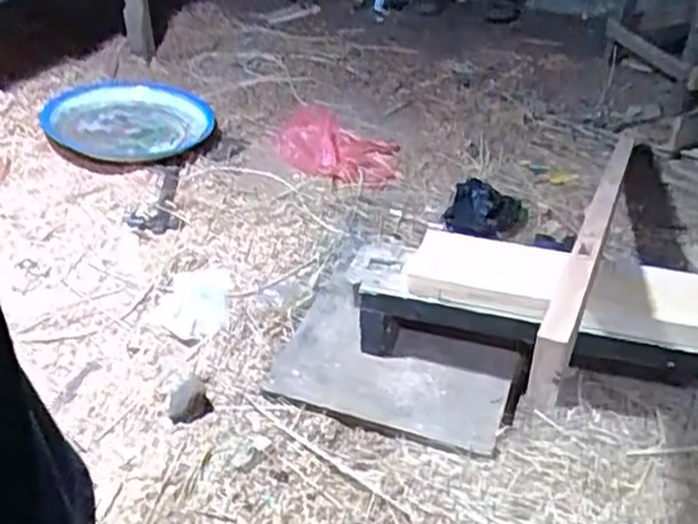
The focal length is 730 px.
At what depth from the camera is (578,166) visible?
1.759 metres

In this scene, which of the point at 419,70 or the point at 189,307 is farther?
the point at 419,70

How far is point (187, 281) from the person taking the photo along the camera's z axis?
4.243 ft

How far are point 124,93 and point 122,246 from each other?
0.510 metres

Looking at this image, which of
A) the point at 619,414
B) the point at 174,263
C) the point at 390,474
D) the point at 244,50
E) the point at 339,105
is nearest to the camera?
the point at 390,474

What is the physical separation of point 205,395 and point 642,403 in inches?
26.54

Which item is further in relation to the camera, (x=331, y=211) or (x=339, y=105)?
(x=339, y=105)

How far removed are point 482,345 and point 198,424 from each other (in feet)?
1.509

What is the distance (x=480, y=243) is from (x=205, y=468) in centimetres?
52.3

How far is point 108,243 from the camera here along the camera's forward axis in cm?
138.2

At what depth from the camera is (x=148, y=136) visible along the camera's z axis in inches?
64.68

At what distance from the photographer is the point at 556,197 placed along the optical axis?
5.378 feet

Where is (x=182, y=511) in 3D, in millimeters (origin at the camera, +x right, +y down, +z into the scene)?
(-220, 330, 962)

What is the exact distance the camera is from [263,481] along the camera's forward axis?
3.271 ft

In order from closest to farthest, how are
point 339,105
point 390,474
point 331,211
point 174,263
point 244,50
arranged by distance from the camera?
point 390,474 → point 174,263 → point 331,211 → point 339,105 → point 244,50

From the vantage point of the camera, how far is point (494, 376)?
114.6cm

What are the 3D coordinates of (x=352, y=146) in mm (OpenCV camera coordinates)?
(7, -261, 1646)

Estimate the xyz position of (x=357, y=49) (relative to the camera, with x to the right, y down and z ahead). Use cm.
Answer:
(2.4, -60.4, 206.8)

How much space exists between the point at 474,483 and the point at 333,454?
0.202 metres

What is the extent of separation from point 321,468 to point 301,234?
53.3 cm

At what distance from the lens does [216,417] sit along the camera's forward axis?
3.526 ft

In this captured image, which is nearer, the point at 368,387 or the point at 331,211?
the point at 368,387

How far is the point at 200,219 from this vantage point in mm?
1470
